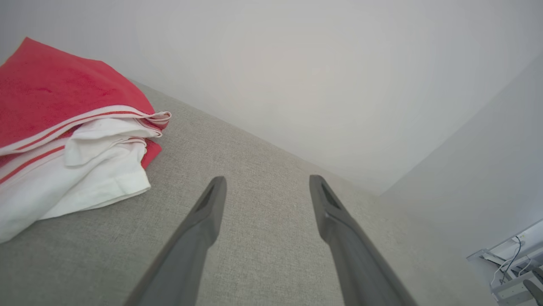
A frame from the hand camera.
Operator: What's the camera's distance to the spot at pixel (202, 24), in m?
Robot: 0.475 meters or so.
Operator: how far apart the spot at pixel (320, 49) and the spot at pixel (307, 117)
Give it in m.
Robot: Estimated: 0.185 meters.
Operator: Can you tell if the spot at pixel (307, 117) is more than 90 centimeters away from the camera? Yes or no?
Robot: no
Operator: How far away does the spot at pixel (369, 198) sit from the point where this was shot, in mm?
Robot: Roughly 475 millimeters from the viewpoint.
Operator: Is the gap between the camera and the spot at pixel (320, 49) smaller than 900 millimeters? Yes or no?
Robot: yes
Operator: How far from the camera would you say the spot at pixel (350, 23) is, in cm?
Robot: 48.7 centimeters from the camera.
